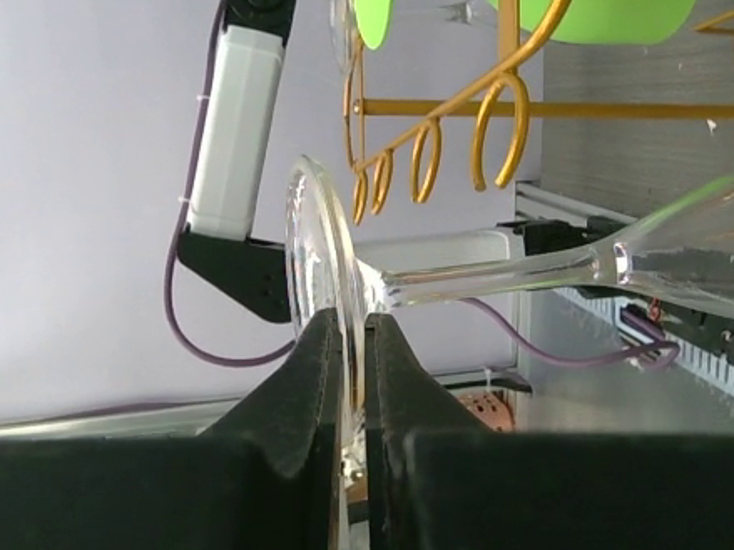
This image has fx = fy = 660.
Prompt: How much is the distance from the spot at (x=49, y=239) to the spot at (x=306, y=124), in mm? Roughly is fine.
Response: 367

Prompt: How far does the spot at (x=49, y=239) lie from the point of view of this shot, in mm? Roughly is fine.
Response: 844

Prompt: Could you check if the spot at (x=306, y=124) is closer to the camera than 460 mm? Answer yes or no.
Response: no

